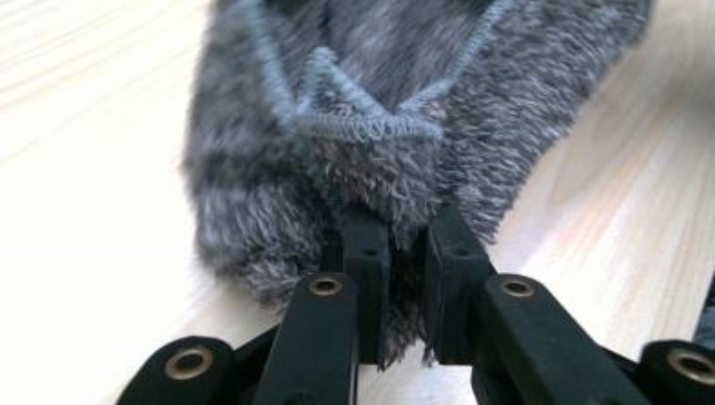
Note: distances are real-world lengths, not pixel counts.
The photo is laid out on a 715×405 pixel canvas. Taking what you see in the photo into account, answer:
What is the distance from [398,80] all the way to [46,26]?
0.160 m

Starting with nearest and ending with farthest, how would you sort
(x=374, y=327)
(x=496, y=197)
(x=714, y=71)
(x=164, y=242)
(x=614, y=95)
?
(x=374, y=327)
(x=496, y=197)
(x=164, y=242)
(x=614, y=95)
(x=714, y=71)

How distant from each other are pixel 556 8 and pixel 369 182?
8.6cm

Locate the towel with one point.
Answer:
[407,108]

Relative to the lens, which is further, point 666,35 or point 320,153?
point 666,35

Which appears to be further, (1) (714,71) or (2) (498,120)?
(1) (714,71)

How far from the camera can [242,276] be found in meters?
0.111

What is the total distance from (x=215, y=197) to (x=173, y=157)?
5.4 cm

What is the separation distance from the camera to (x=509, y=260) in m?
0.148

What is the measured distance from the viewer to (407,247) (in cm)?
9.4

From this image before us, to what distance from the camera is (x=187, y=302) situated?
0.127 metres

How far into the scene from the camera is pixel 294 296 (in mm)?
69

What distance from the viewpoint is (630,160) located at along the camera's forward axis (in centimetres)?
18.1

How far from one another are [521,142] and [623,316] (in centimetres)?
8.3

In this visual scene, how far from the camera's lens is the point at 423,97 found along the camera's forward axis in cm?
10.9

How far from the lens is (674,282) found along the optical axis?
6.01 inches

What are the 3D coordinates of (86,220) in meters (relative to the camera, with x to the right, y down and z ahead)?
(-0.093, 0.006, 0.136)

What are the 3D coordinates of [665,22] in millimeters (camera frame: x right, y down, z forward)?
(192, -112, 241)
